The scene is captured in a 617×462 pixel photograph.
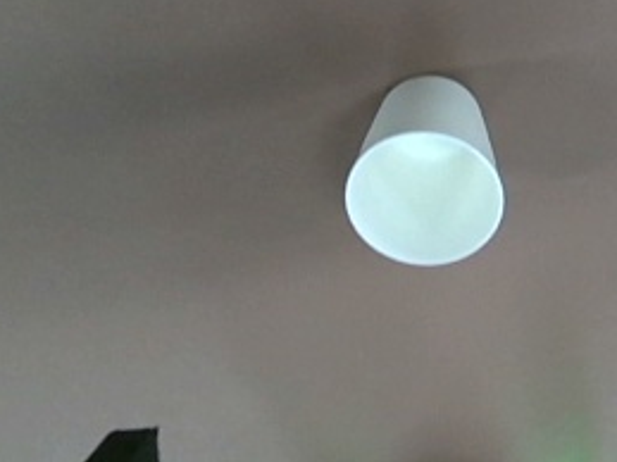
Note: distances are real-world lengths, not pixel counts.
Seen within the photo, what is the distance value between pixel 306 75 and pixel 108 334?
9.29 inches

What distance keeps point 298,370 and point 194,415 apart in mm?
86

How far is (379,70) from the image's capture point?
19.69 inches

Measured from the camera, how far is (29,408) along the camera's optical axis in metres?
0.69

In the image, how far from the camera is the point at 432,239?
463 millimetres

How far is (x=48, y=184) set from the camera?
578 millimetres

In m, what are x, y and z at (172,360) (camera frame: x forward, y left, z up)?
(0.651, 0.086, -0.083)

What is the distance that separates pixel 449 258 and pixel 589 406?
22.8 cm

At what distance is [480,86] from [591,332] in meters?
0.19

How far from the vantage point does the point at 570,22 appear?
465 mm

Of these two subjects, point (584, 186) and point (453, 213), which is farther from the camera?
point (584, 186)

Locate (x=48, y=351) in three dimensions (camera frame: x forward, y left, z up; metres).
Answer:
(0.660, 0.165, -0.075)

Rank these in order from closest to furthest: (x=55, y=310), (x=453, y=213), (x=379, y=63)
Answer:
(x=453, y=213) < (x=379, y=63) < (x=55, y=310)

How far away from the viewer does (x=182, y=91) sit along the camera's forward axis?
0.53 m

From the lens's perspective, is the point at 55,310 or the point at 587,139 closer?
the point at 587,139

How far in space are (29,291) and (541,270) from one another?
1.052ft

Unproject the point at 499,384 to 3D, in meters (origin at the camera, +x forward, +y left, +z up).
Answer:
(0.627, -0.128, -0.104)

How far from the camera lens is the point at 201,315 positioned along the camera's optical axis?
623 millimetres

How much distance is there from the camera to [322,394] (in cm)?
65.3

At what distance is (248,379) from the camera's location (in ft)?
2.14

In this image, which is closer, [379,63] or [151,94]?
[379,63]

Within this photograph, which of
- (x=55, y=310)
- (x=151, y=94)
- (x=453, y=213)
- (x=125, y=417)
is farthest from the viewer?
(x=125, y=417)

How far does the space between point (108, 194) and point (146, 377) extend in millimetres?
147
